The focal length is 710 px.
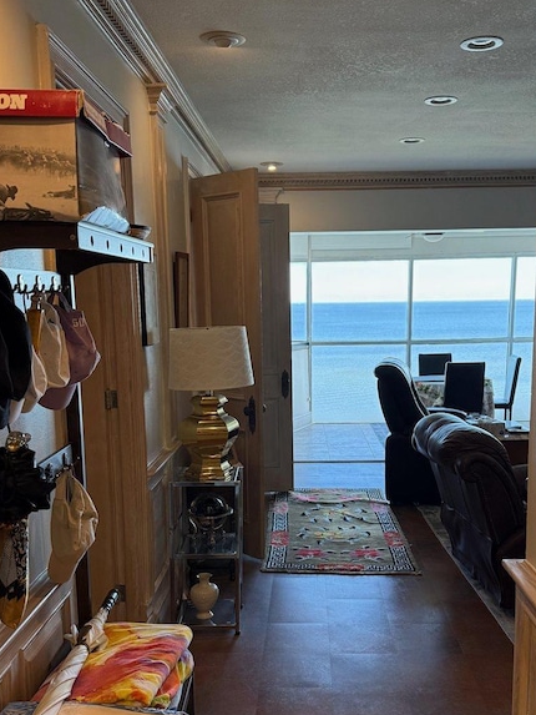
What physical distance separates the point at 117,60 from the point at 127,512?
183 centimetres

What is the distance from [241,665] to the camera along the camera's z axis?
306 centimetres

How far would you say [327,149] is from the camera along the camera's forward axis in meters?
5.62

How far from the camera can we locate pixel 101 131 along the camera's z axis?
1.41m

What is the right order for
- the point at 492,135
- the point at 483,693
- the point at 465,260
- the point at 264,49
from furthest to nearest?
the point at 465,260 → the point at 492,135 → the point at 264,49 → the point at 483,693

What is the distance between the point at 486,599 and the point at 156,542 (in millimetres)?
1808

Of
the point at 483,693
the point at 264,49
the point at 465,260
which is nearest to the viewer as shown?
the point at 483,693

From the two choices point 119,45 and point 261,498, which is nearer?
point 119,45

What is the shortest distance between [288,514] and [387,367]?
4.51 ft

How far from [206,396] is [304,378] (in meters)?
5.39

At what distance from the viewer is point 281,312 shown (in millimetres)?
5670

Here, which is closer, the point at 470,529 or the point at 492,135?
the point at 470,529

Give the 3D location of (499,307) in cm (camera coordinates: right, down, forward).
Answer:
(295, -63, 894)

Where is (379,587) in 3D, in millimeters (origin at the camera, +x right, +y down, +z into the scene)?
(632, 1303, 3905)

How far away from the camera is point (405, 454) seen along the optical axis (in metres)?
5.48

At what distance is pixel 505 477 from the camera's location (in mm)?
3403

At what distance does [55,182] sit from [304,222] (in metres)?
5.63

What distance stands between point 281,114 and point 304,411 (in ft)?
16.8

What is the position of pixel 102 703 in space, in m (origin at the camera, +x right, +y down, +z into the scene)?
(-0.39, 0.81, 1.62)

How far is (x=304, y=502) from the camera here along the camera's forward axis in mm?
5697

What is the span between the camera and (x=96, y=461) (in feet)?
9.90

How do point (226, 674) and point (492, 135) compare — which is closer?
point (226, 674)

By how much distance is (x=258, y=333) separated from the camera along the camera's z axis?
4.27 metres
